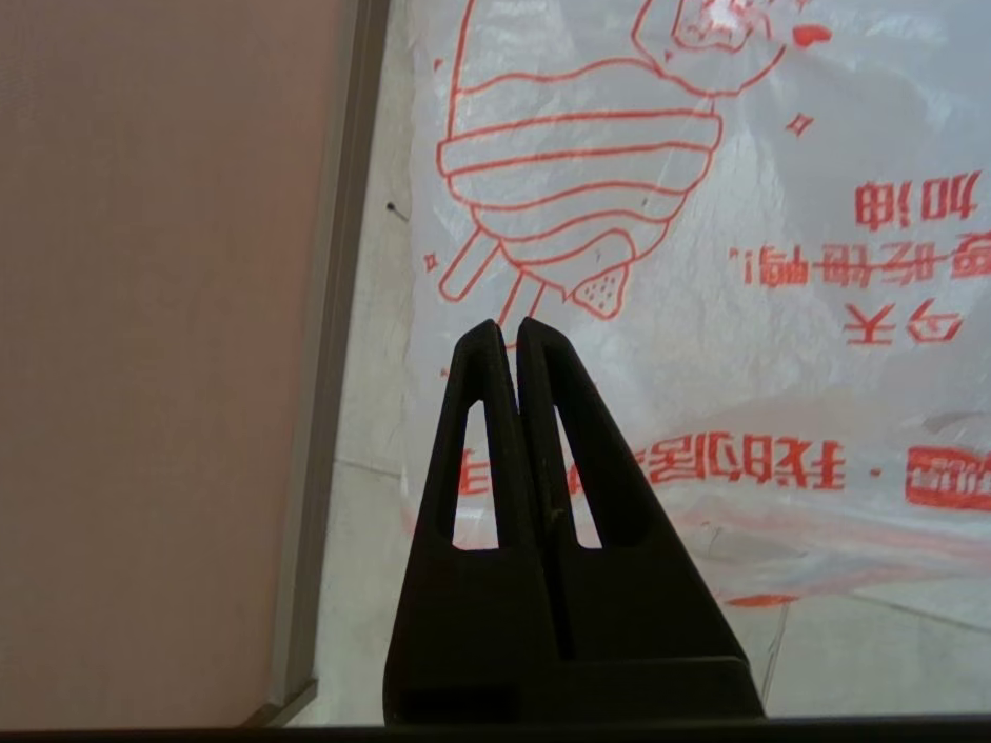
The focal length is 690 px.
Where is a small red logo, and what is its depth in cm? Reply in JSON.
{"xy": [957, 478], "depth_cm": 29.6}
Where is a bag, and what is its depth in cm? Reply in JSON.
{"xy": [774, 181], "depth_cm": 33.0}
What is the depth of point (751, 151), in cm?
33.1
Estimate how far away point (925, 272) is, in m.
0.312
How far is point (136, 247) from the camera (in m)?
0.320
